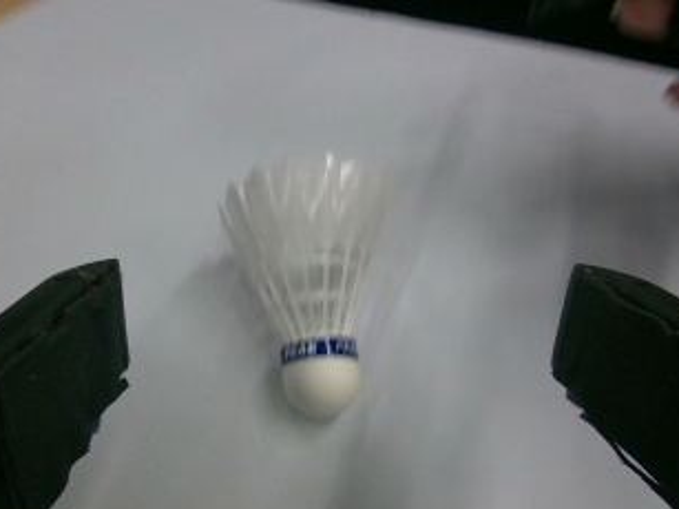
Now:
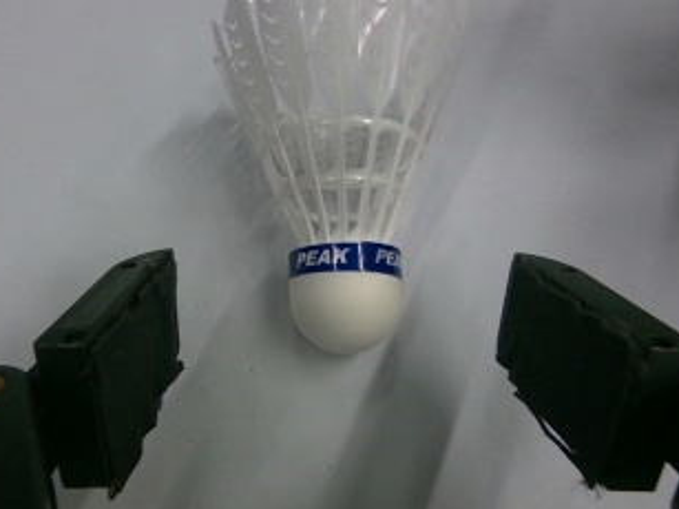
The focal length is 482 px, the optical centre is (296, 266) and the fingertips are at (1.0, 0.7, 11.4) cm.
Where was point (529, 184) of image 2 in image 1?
[454, 288]
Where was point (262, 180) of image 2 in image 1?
[258, 302]
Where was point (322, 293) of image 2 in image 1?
[303, 373]
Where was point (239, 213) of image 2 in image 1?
[244, 327]
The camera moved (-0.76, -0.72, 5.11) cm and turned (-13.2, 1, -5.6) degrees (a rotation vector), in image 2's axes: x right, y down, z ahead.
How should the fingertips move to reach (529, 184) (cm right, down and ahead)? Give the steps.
In image 1: (454, 288)
Lens distortion: small
Corrected for the turn = (454, 288) rotated by (13.2, -1, 5.6) degrees = (449, 191)
Disparity in x = 449 - 529 = -80 px
Pixels from centre = 449 - 296 = 153 px
Depth = (focal length · move right - pixels from centre · move ahead) / disparity = (482 · (-0.76) - 153 · 5.11) / (-80) = (-366.32 - 781.83) / (-80) = -1148.15 / (-80) = 14.4 cm
Right of the camera = (x - centre x) · depth / focal length = (529 - 296) · 14.4 / 482 = 7.0 cm
Down from the camera = (y - centre y) · depth / focal length = (184 - 266) · 14.4 / 482 = -2.4 cm
From the fingertips = (right, down, depth) - fingertips = (7.0, -2.4, 14.4) - (1.0, 0.7, 11.4) = (6.0, -3.1, 3.0) cm
Is that point where the fingertips would close? no
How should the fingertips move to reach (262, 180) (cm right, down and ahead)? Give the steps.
In image 1: (258, 302)
Lens distortion: small, but the point shifts too little to triangulate reliably
Depth by eye ≈ 13.9 cm
Right of the camera = (x - centre x) · depth / focal length = (262 - 296) · 13.9 / 482 = -1.0 cm
Down from the camera = (y - centre y) · depth / focal length = (180 - 266) · 13.9 / 482 = -2.5 cm
From the fingertips = (right, down, depth) - fingertips = (-1.0, -2.5, 13.9) - (1.0, 0.7, 11.4) = (-2.0, -3.2, 2.5) cm
Is that point where the fingertips would close? no
